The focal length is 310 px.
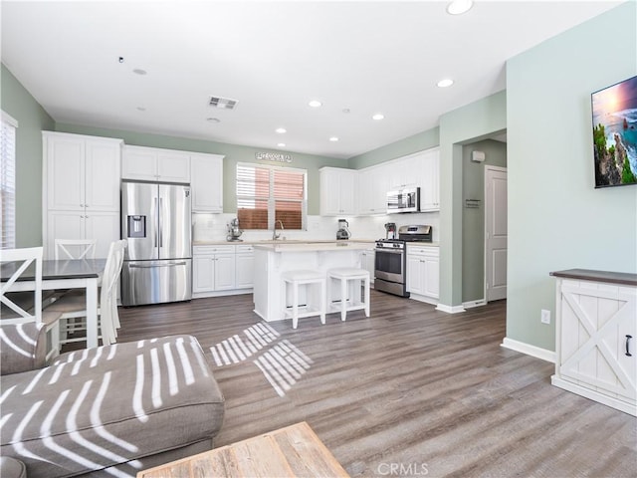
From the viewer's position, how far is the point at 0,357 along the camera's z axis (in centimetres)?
152

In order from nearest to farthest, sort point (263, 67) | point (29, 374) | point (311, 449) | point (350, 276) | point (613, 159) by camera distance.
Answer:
point (311, 449) < point (29, 374) < point (613, 159) < point (263, 67) < point (350, 276)

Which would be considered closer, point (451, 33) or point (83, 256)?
point (451, 33)

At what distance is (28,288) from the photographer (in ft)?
7.02

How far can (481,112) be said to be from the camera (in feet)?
12.9

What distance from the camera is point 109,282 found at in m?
2.88

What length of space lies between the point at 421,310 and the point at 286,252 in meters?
2.17

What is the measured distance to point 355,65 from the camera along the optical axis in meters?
3.18

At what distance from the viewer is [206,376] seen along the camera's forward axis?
1520 mm

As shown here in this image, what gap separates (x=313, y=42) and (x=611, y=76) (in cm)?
236

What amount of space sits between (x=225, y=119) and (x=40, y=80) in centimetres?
211

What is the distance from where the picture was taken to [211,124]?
500 centimetres

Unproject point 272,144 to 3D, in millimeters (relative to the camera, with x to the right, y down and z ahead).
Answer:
(-915, -1860, 6215)

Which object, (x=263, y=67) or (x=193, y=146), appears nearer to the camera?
(x=263, y=67)

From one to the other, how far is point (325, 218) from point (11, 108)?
17.2 feet

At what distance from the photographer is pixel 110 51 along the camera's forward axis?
9.52 ft

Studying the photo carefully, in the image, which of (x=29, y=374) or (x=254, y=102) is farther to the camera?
(x=254, y=102)

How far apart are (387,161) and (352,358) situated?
4299 mm

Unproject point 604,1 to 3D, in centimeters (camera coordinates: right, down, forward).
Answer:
(209, -174, 230)

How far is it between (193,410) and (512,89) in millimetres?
3698

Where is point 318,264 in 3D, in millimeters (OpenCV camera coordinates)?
(7, 350, 4328)

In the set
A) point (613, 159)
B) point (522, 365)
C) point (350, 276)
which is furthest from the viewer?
point (350, 276)

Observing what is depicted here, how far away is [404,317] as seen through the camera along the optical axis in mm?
4207
